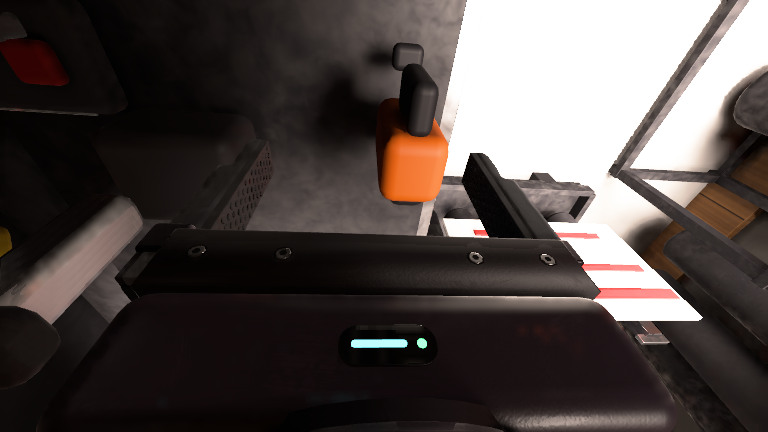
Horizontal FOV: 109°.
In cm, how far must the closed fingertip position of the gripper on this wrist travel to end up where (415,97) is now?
15.7

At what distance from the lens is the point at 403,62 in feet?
1.310

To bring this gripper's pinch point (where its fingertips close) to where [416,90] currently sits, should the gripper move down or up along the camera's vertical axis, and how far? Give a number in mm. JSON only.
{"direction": "up", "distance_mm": 95}

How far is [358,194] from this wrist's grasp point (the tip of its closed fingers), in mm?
479

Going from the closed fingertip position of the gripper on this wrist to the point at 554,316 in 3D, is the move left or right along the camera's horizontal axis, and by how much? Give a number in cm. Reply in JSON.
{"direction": "right", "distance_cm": 4.5}

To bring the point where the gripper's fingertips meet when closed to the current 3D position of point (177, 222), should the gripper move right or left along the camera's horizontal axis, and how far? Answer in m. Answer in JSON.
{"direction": "left", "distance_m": 0.062}

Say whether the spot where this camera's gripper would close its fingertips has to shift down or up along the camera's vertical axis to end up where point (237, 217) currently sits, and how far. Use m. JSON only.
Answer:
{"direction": "down", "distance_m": 0.032}

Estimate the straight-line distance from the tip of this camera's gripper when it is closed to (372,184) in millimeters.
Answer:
463

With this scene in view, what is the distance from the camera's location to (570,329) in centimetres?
6.0

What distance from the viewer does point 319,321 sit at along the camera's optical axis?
0.185 feet

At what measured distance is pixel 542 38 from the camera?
1.209m

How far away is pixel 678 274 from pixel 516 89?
1.785 metres

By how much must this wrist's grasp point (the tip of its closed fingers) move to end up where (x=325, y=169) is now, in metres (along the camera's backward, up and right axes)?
(-0.431, 0.068, -0.117)

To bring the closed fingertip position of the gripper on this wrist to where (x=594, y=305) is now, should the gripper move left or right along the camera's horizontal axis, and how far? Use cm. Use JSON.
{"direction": "right", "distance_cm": 5.7}

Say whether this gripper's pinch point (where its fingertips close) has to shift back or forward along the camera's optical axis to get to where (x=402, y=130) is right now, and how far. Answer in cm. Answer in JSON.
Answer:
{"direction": "forward", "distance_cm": 15.8}

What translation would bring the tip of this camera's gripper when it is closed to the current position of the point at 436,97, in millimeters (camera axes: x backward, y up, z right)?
(-125, 90, 61)

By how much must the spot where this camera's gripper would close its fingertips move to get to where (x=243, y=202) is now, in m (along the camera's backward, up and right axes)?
(0.043, -0.025, -0.052)

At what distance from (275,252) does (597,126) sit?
1885 millimetres

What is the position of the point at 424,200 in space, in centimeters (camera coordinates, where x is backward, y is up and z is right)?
(-35.3, 2.0, 5.1)

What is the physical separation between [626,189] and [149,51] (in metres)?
2.304
